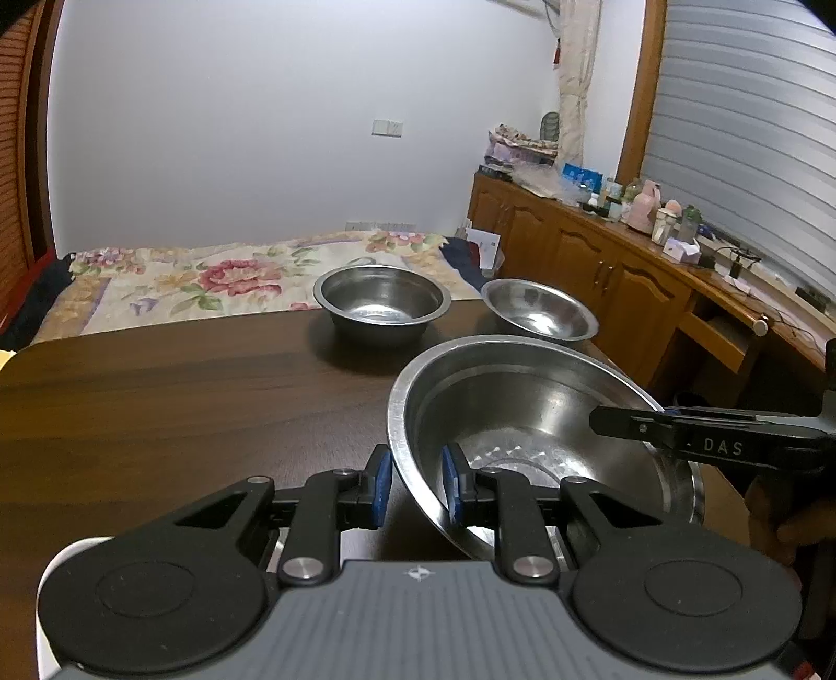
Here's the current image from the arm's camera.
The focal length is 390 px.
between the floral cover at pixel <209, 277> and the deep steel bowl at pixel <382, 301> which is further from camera the floral cover
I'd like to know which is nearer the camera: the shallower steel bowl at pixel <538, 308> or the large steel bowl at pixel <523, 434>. The large steel bowl is closer.
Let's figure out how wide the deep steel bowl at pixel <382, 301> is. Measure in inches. 4.6 in, roughly.
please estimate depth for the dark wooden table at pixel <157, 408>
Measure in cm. I'd say 25.2 cm.
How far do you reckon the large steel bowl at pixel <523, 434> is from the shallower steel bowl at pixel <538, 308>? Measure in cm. It's about 25.6 cm.
